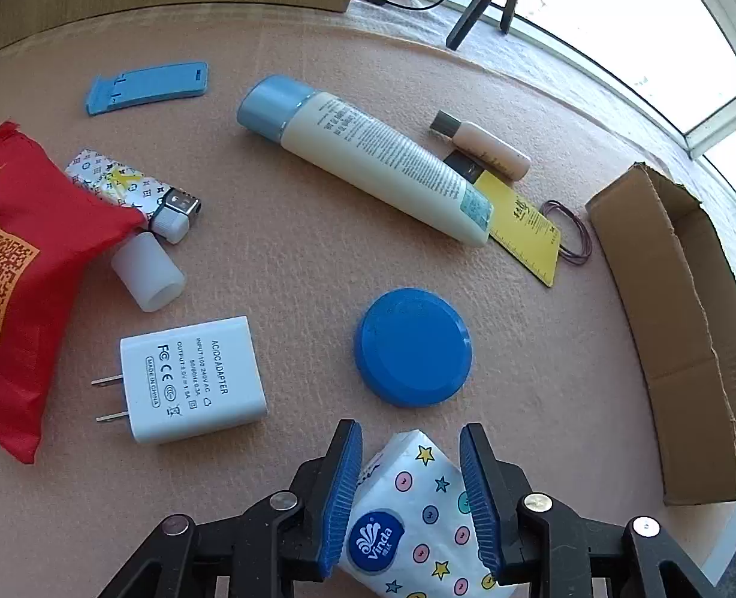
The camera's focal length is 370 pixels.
(1) How far away does point (397, 114) sit from the point where this was shot?
a. 9 inches
b. 17 inches
Solution: a
(2) Which sits closer to the camera, point (287, 192) or point (111, 421), in this frame?
a. point (287, 192)
b. point (111, 421)
Solution: b
(3) Can you tell how far point (525, 306) is from the camera?
a. 4 inches
b. 8 inches
c. 14 inches
Solution: b
(4) Estimate the distance between the camera and point (697, 489).
a. 1 inch
b. 6 inches
c. 3 inches
Solution: b
